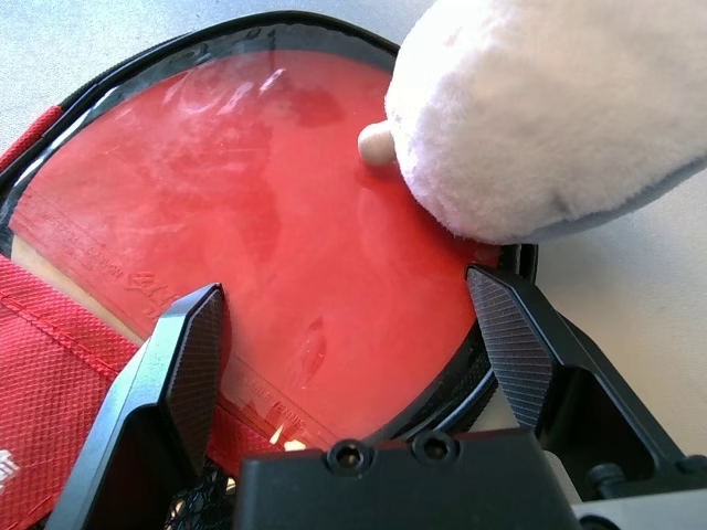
Q: For the ping-pong paddle seen at (266, 221) and the spot at (397, 458), how much farther from the camera is the first?
A: 3.0 inches
Q: For the spot at (432, 297) and the spot at (209, 297), how much farther from the camera is the first?
A: 0.9 inches
Q: For the spot at (41, 66) and the spot at (605, 389), how much farther from the camera is the first?
A: 4.0 inches
Q: For the spot at (240, 202) and the spot at (271, 440), how much farther from the camera is the first?
A: 1.1 inches
Q: Can you measure the ping-pong paddle seen at (266, 221) to the spot at (41, 66)?
A: 4.9 inches
